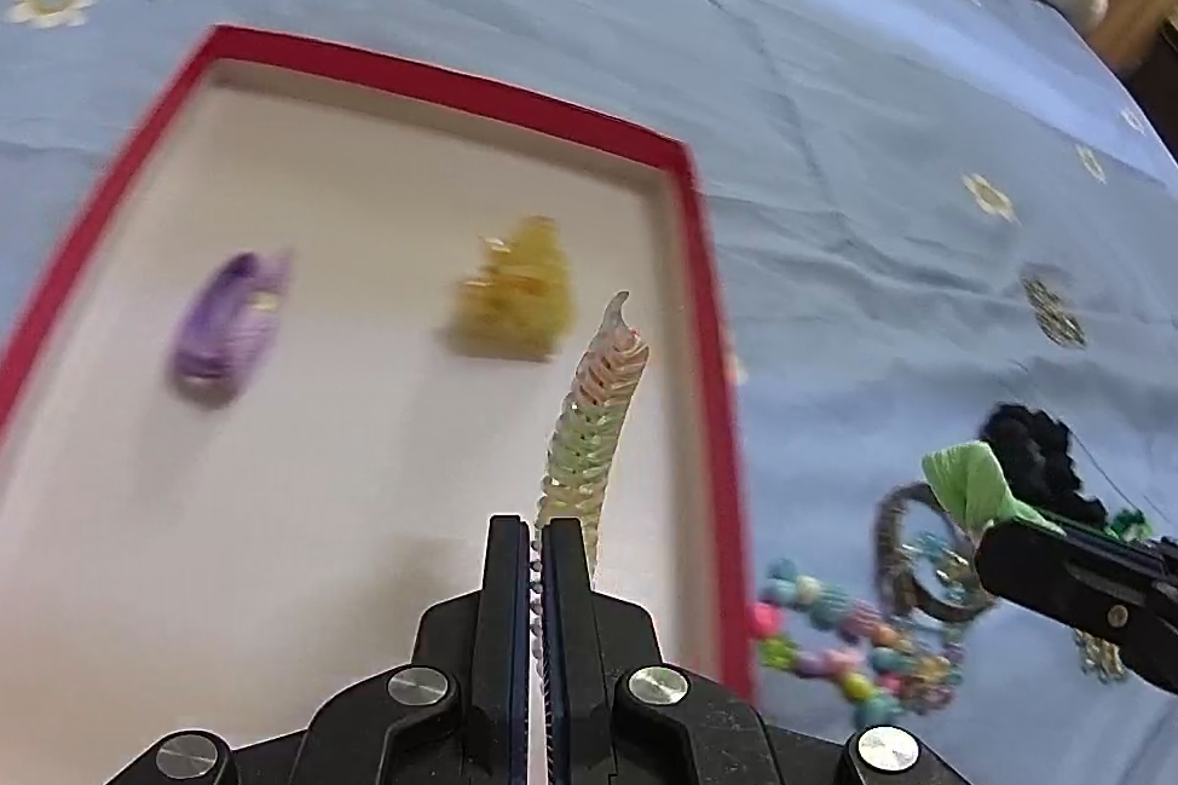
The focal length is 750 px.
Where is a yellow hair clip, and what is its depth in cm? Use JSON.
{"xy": [510, 289], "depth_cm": 23.5}
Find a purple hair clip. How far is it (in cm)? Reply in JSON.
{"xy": [225, 328], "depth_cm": 20.9}
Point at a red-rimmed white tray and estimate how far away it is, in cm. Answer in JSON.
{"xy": [702, 281], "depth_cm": 27.2}
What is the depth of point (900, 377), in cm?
31.0
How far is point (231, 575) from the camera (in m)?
0.181
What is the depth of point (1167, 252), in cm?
56.7
